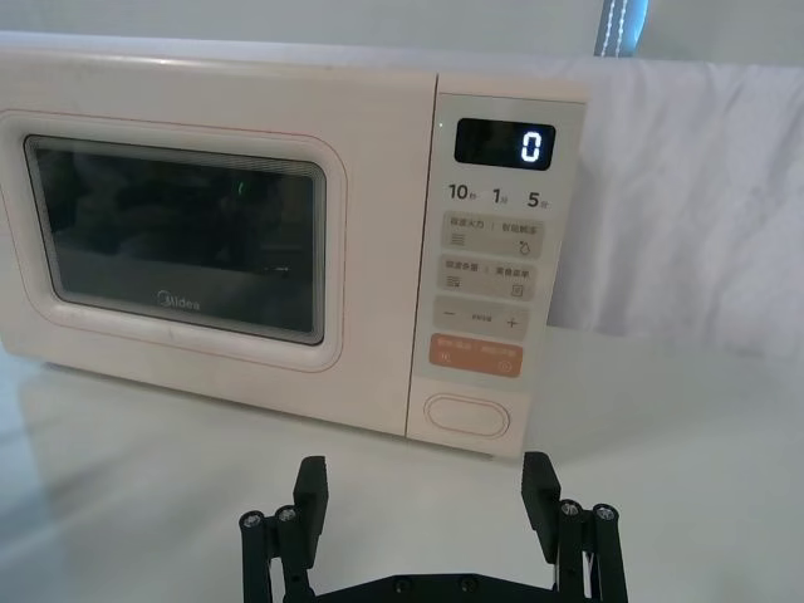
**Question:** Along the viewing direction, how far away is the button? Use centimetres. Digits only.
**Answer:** 34

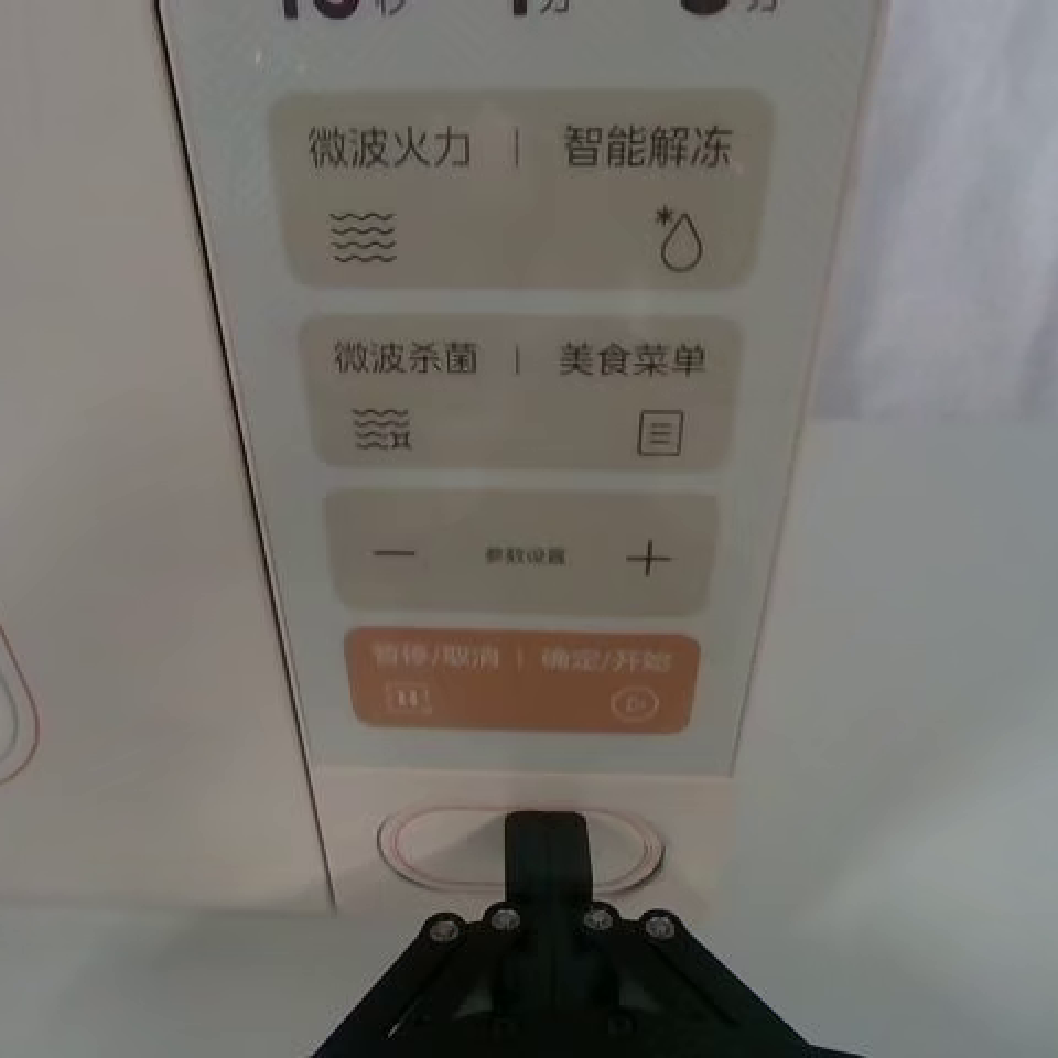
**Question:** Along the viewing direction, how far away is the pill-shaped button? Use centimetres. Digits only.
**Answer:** 17

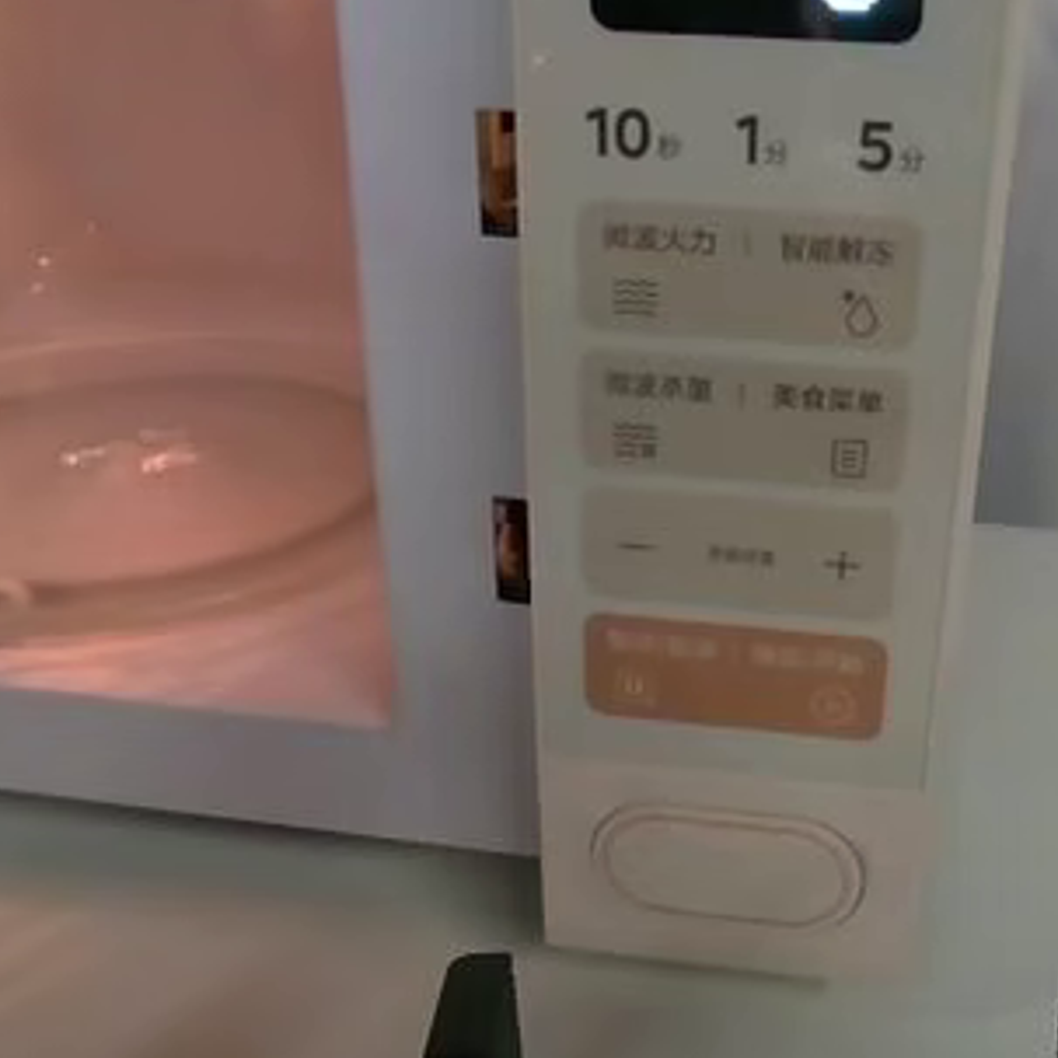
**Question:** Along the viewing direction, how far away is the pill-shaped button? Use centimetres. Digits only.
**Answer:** 29

